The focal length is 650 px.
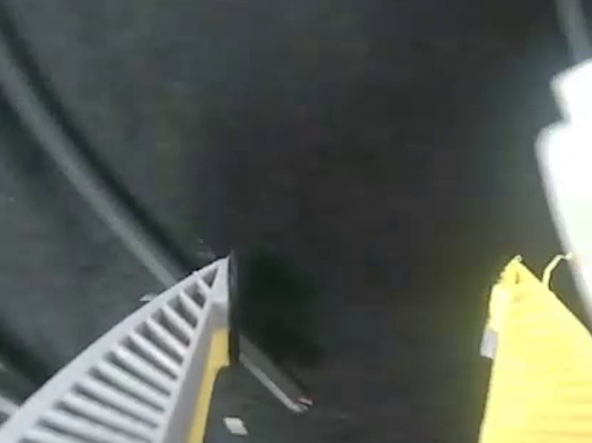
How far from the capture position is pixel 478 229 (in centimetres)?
13.0

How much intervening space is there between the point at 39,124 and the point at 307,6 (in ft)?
0.183

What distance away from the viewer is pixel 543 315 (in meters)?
0.109

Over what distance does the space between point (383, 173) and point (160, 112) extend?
0.045m

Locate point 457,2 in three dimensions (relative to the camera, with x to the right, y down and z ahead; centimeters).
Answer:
(3.1, -4.2, 12.3)

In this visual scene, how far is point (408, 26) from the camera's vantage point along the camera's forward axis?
12.4 centimetres

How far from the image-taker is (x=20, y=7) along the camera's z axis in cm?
12.3

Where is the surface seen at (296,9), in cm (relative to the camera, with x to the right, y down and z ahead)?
(0.0, -4.1, 12.3)

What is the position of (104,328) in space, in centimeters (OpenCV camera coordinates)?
(-3.8, 2.1, 13.2)

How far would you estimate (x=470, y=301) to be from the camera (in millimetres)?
133

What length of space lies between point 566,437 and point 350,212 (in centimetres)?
5.8

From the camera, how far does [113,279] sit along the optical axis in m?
0.131

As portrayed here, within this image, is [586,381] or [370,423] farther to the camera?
[370,423]

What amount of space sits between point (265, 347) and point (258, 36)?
0.202 ft

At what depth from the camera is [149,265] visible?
131 mm

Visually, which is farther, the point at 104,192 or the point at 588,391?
the point at 104,192

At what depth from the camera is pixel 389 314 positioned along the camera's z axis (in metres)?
0.133

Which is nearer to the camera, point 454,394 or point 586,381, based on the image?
point 586,381

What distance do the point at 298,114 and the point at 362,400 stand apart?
0.195 feet

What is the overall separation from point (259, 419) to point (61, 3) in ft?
0.296

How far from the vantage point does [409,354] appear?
13.4cm
